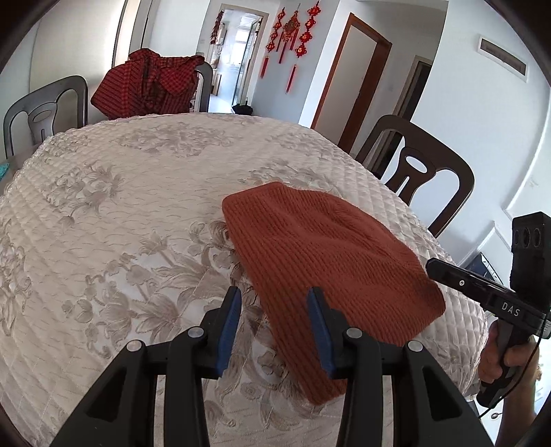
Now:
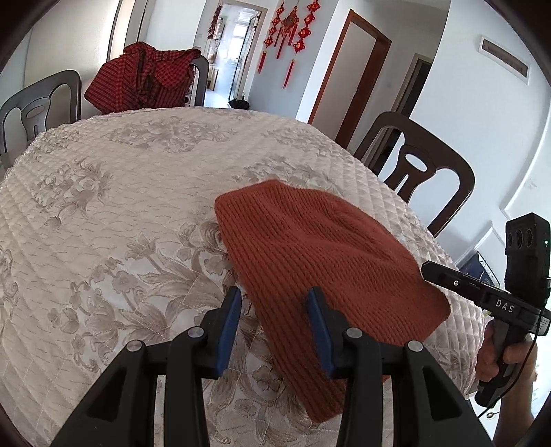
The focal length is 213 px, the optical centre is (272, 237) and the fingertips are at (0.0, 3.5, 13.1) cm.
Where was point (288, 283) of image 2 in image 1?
[290, 274]
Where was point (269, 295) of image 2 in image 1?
[273, 286]
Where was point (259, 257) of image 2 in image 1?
[263, 252]
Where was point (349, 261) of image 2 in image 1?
[347, 256]
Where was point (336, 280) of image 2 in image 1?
[334, 272]
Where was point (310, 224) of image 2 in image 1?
[311, 223]
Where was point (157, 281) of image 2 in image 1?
[169, 274]
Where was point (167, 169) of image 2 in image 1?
[176, 173]
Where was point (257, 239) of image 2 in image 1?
[262, 236]
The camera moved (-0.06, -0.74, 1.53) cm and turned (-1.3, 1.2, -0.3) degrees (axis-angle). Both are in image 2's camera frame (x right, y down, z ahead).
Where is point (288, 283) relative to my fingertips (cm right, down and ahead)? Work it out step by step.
Same point in image 1: (290, 274)
Lens distortion: small
With the camera's turn undone = (290, 274) rotated by (1.3, -1.2, 0.3) degrees = (285, 269)
Shift in y = 269 - 283 = -14 px
Pixels from centre = 269 - 237 = 32 px
Depth = (focal length * move down - pixels from centre * move ahead) / shift = (213 * (-0.74) - 32 * 1.53) / (-14) = (-157.62 - 48.96) / (-14) = -206.58 / (-14) = 14.8 cm
Right of the camera = (x - centre x) * depth / focal length = (288 - 272) * 14.8 / 213 = 1.1 cm
Down from the camera = (y - centre y) * depth / focal length = (283 - 237) * 14.8 / 213 = 3.2 cm
Offset = (right, down, depth) - fingertips = (1.1, 3.2, 14.8) - (0.0, 3.5, 13.1) = (1.1, -0.3, 1.7) cm
Between the fingers? no
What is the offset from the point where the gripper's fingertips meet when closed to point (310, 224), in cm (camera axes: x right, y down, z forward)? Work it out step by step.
Same point in image 1: (311, 223)
Lens distortion: small
With the camera's turn undone = (311, 223) rotated by (1.3, -1.2, 0.3) degrees = (307, 218)
Shift in y = 218 - 224 = -6 px, too small to triangulate
Depth: about 18.8 cm
Right of the camera: about 3.5 cm
Down from the camera: about -1.2 cm
Offset = (right, down, depth) - fingertips = (3.5, -1.2, 18.8) - (0.0, 3.5, 13.1) = (3.5, -4.7, 5.7) cm
Between the fingers? no
